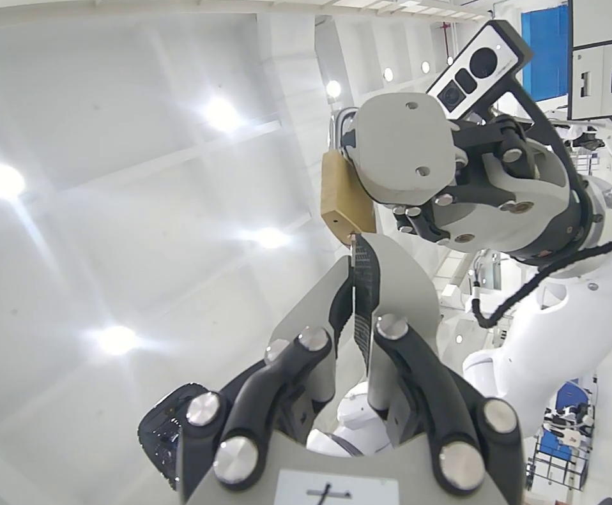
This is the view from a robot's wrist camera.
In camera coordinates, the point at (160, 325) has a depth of 3.35 m.
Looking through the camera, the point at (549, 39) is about 1.26 m away.
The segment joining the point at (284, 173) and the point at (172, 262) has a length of 1.76 m.
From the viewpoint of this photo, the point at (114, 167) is 2.93 m away.
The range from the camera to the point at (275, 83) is 3.67 m.
